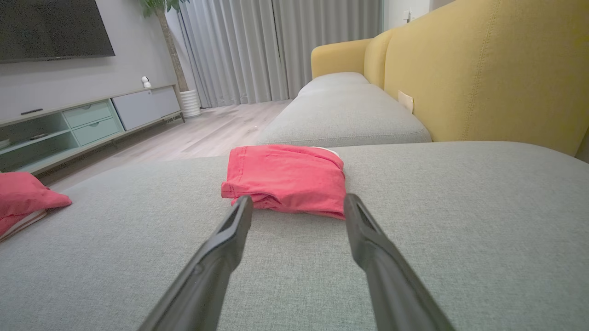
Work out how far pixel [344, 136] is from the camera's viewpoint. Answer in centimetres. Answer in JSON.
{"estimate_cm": 66.9}
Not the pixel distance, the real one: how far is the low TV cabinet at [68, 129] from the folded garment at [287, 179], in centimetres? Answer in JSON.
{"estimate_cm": 234.7}
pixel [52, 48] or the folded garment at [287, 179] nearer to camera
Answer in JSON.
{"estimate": "folded garment at [287, 179]"}
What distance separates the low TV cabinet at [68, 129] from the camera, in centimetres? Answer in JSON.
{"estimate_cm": 172.5}
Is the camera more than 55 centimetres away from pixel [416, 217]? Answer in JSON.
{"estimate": false}
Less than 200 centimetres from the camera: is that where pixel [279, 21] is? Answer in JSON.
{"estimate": false}
